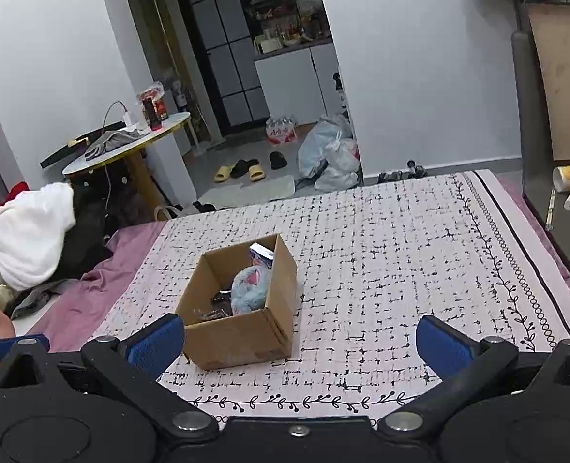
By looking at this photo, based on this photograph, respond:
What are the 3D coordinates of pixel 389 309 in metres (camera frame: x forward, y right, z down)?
(0.524, 0.159, 0.119)

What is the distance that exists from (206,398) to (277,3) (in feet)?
10.60

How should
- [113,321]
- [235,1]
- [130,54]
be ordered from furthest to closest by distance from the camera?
[235,1] > [130,54] > [113,321]

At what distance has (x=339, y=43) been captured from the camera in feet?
4.86

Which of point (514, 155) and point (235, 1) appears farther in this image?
point (235, 1)

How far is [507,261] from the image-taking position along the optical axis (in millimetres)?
513

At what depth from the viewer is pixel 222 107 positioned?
11.531ft

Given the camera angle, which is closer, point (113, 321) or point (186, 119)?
point (113, 321)

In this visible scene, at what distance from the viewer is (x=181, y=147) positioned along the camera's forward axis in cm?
323.2

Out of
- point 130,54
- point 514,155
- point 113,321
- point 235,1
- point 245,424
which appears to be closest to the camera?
point 245,424

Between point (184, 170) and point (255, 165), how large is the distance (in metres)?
0.55

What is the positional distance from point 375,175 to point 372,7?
33.47 inches

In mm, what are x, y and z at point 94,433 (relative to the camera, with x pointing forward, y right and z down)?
(48, -33, 34)

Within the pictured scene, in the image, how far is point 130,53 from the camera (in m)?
1.76

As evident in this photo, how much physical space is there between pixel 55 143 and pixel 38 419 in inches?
82.48

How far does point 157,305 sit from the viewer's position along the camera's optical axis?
68.4 cm

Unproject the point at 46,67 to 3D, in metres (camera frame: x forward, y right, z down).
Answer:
(1.515, -1.323, -0.898)

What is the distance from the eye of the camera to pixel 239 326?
1.472ft

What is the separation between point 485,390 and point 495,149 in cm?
187.3

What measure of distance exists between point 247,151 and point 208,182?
21.04 inches

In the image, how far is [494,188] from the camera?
0.69 m

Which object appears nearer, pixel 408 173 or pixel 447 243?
pixel 447 243

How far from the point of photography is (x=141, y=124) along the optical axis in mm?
1333
